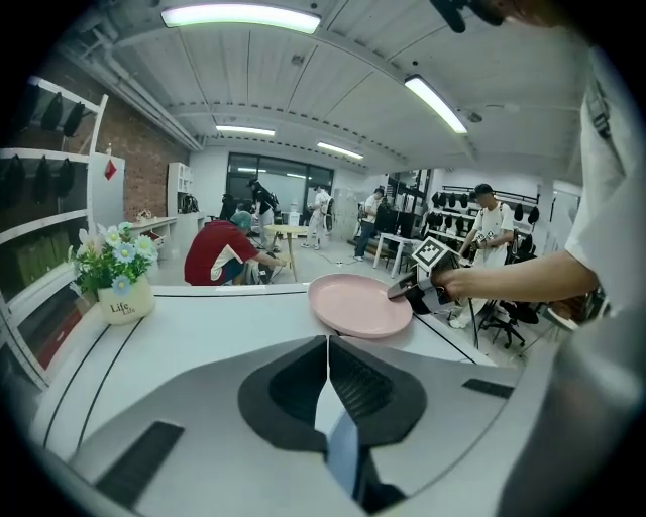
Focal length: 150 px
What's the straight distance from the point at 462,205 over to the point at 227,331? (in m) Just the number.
3.49
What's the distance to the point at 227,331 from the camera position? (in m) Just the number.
0.24
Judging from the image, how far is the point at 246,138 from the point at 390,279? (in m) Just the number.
5.34
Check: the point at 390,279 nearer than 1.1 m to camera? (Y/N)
N
